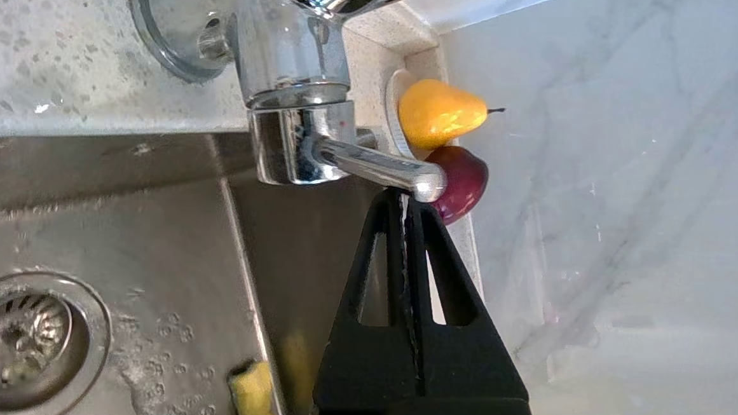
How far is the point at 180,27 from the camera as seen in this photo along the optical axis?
192 mm

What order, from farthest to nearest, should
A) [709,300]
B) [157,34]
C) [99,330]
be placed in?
1. [709,300]
2. [99,330]
3. [157,34]

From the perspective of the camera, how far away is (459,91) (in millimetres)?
510

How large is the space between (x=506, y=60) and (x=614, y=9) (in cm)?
12.0

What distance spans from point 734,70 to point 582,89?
0.450 ft

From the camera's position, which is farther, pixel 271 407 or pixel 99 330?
pixel 271 407

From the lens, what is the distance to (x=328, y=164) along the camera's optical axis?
0.190m

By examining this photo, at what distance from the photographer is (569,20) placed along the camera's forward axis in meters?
0.483

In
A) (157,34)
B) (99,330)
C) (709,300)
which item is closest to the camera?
(157,34)

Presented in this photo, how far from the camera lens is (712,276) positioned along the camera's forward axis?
18.12 inches

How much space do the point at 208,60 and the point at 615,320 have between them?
531 mm

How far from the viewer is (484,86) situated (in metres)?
0.529

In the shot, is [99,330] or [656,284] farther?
[656,284]

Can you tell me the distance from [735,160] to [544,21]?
0.252 meters

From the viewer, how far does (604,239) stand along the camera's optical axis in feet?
1.637

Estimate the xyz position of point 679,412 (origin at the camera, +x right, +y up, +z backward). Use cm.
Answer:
(37.0, -24.4, -48.6)

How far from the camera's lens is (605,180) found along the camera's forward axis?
490 millimetres

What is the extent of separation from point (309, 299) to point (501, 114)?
1.089 ft

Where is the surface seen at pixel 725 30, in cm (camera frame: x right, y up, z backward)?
(36.2, 18.0, -43.1)

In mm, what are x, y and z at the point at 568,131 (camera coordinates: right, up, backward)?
(237, 90, -498)

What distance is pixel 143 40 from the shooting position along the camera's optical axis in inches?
7.02

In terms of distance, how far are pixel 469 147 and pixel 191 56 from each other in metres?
0.408
